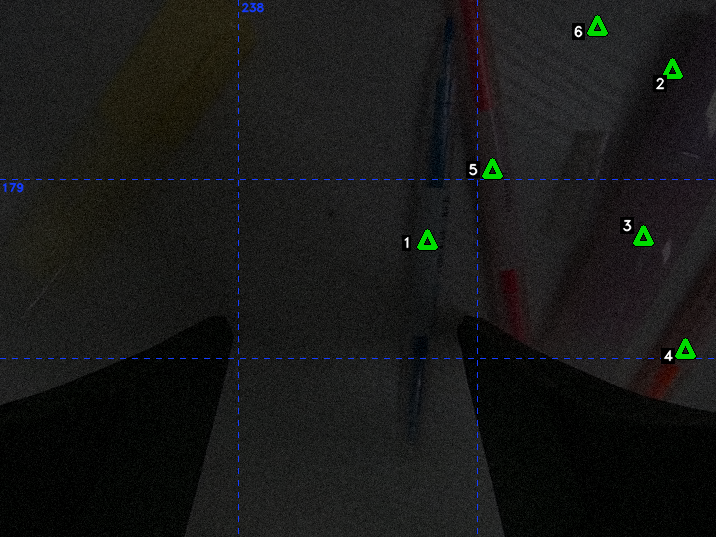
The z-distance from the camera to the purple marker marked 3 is 13 centimeters.
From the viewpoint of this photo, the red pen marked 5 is 13 centimeters away.
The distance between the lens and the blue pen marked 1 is 14 centimeters.
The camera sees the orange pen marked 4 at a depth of 15 centimeters.
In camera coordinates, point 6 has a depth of 12 centimeters.
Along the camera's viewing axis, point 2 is 13 centimeters out.
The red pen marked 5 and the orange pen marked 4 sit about 9 centimeters from each other.
